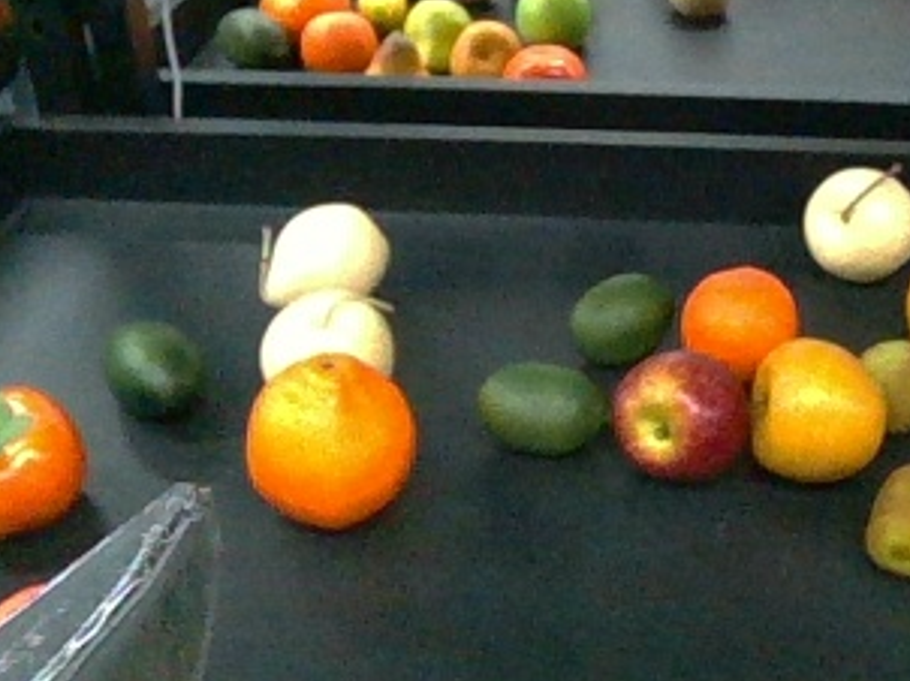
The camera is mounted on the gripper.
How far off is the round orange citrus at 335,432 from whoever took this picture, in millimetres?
667 millimetres
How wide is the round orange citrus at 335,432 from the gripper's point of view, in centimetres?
9 centimetres
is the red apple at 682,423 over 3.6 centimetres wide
yes
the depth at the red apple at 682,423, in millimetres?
710 millimetres
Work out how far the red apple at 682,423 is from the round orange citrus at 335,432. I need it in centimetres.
20 centimetres
